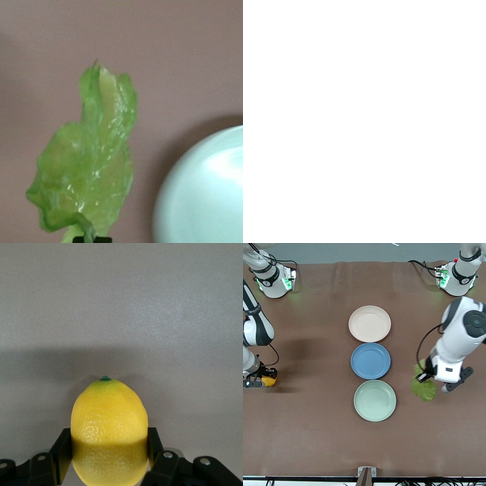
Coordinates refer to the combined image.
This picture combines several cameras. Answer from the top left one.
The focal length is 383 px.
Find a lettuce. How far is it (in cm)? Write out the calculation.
Location: (87, 160)
Edges: (40, 154), (128, 193)
Size in the image = sqrt((128 - 40)^2 + (193 - 154)^2) = 96 px
Real size ≈ 4.2 cm
Depth = focal length * real size / size in the image = 383 * 4.2 / 96 = 16.8 cm
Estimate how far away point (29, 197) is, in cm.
16.2
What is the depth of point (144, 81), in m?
0.386
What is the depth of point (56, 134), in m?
0.162
